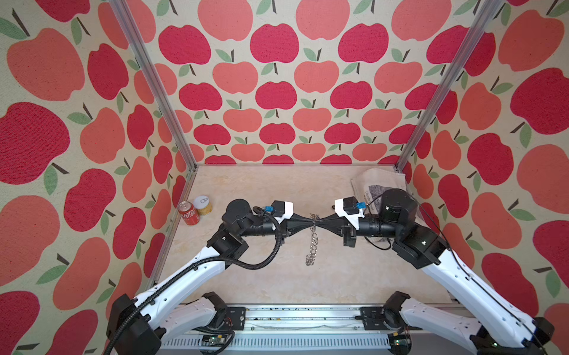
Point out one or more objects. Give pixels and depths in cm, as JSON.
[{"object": "red soda can", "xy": [190, 214], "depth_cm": 93.1}, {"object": "yellow can white lid", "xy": [202, 203], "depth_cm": 101.2}]
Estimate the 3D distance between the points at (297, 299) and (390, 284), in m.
0.36
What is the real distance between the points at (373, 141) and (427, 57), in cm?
41.9
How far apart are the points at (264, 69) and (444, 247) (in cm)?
87.0
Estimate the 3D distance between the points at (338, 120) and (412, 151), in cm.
44.6
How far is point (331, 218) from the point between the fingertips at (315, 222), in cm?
4.9
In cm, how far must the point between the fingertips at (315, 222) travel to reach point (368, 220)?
13.2
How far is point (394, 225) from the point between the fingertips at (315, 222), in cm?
18.8
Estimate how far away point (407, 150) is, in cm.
115.8
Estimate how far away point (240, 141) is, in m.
1.17
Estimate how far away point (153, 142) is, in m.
0.91
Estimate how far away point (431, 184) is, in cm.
99.4
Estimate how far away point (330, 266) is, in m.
0.88
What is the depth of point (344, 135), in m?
1.14
